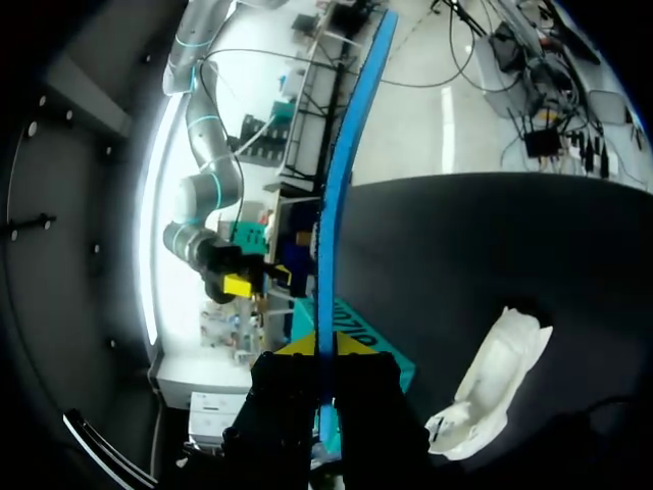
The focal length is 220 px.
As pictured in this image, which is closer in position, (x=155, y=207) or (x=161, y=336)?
(x=155, y=207)

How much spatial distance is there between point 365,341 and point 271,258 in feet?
7.094

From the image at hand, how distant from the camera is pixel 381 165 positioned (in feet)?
6.144

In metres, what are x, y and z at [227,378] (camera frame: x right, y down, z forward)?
(-1.588, 2.022, 2.703)

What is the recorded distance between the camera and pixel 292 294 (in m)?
2.953

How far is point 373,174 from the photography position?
1984 mm

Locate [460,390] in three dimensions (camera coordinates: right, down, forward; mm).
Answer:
(168, 176, 190)

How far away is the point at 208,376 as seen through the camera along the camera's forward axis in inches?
103.17

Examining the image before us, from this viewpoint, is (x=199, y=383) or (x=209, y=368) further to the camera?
(x=209, y=368)

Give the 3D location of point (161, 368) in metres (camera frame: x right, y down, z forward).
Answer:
(-2.749, 1.952, 2.371)

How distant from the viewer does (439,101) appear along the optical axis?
3.861 feet

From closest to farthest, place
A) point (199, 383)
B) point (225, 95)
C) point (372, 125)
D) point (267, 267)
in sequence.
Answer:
point (267, 267), point (372, 125), point (225, 95), point (199, 383)

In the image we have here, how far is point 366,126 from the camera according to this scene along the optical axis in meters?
2.126

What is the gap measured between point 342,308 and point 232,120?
2.889 m

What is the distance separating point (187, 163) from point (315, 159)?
75.55 inches

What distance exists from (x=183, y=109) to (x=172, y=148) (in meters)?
0.635

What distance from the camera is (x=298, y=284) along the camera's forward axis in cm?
286.9

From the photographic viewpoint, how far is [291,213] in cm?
284.7

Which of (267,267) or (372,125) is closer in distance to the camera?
(267,267)

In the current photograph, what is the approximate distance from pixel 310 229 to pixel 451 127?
2073 mm

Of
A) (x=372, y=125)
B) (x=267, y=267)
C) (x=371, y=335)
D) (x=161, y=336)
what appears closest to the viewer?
(x=267, y=267)

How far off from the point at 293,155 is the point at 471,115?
250.0 centimetres

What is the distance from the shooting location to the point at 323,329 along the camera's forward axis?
0.084 metres
